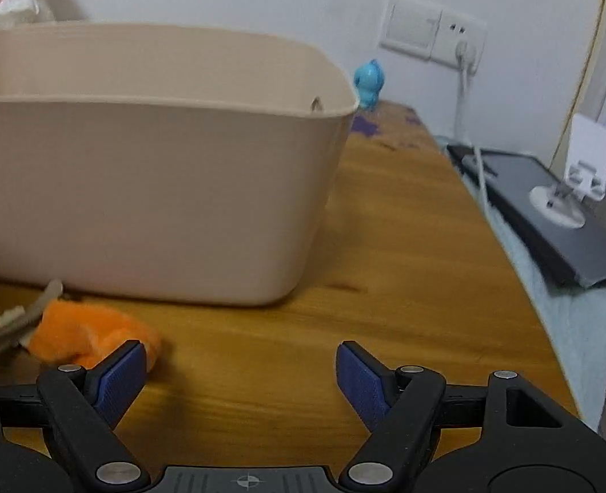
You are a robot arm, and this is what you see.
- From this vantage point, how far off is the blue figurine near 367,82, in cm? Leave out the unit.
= 56.2
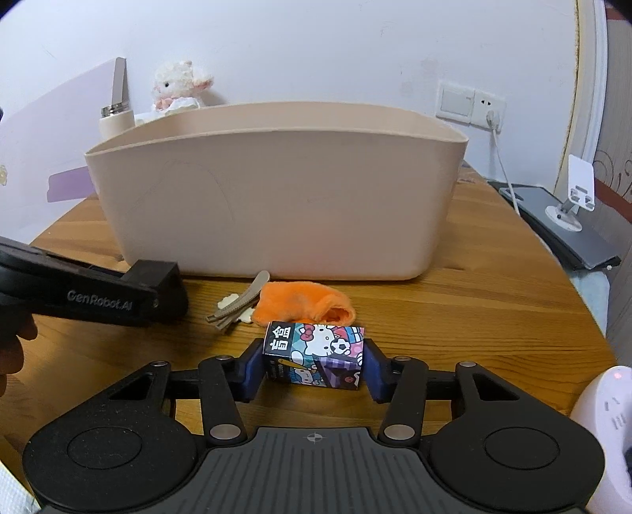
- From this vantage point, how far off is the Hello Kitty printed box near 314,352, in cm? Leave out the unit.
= 12.5
